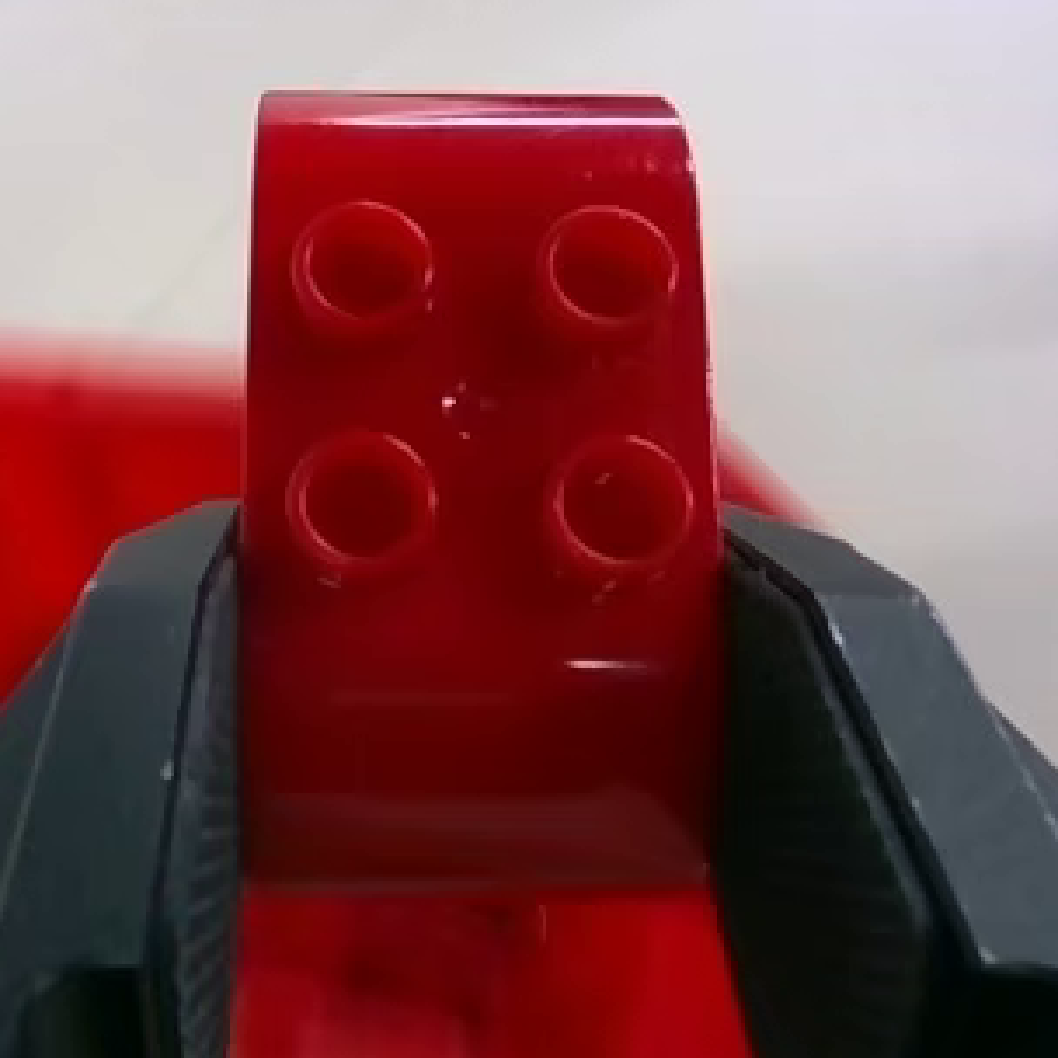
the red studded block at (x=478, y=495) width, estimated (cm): 3.0
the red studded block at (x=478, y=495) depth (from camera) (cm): 8.8
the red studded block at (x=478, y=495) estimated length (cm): 5.3
